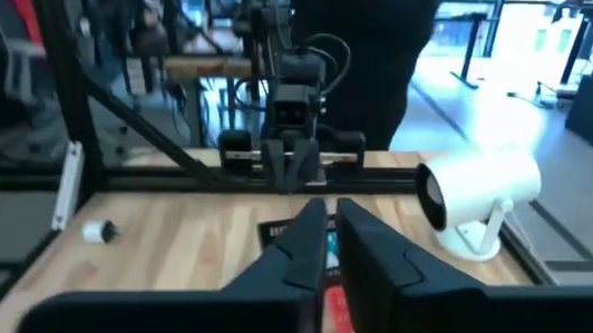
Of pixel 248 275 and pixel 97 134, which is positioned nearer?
pixel 248 275

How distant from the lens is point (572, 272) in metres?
1.627

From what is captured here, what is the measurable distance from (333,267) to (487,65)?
14.124ft

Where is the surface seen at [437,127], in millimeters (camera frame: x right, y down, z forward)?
(1144, -317, 2913)

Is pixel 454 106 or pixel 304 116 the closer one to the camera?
pixel 304 116

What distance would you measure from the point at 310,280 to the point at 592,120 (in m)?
3.518

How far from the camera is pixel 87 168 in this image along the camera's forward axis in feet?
2.215

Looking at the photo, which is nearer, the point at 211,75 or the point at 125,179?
the point at 125,179

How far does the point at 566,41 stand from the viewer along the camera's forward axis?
3434 mm

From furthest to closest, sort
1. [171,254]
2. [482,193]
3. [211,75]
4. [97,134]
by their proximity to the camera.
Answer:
[211,75]
[97,134]
[171,254]
[482,193]

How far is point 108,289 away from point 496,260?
0.564 meters

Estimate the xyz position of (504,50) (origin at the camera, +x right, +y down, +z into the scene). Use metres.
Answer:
(2.364, -1.316, 4.016)

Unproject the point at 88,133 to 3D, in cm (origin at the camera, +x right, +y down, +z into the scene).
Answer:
(-37.0, -6.0, 64.9)

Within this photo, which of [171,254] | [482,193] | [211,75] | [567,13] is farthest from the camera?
[567,13]

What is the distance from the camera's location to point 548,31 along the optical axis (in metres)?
3.664

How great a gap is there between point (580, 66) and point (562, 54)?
0.258m

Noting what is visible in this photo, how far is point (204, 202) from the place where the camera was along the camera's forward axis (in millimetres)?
682

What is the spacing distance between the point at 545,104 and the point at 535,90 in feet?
0.685

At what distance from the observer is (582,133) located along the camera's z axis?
2811 millimetres

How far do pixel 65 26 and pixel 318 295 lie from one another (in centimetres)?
66.5

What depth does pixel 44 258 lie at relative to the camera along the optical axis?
54.6 centimetres

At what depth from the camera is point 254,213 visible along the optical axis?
0.653m

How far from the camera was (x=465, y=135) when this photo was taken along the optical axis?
2.816 metres
